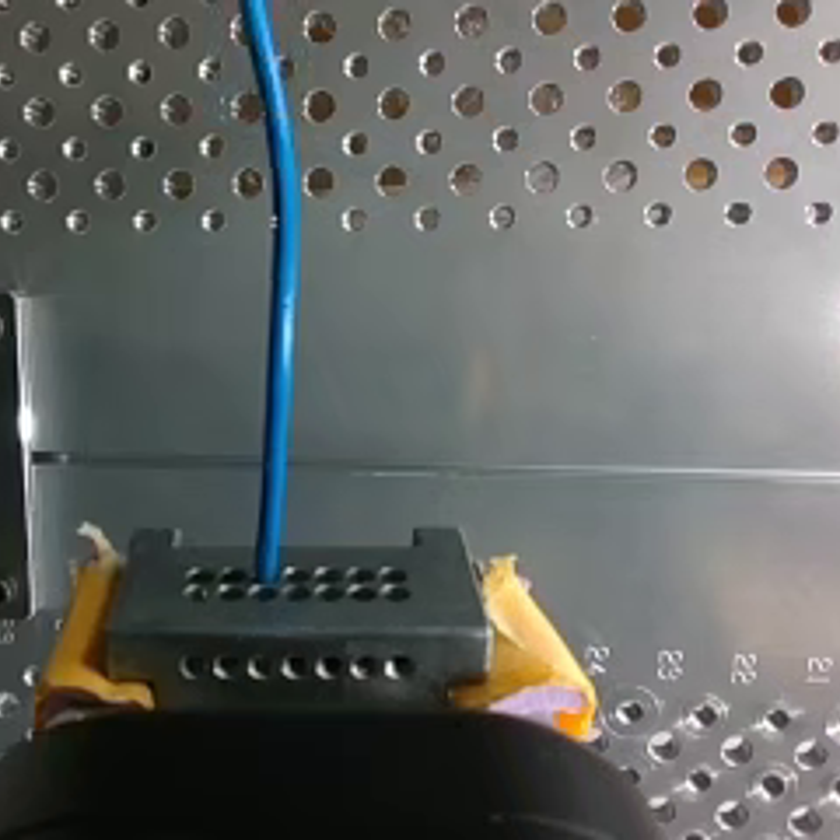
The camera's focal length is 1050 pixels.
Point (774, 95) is 0.0 inches above the table.
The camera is 11.8 inches above the table.
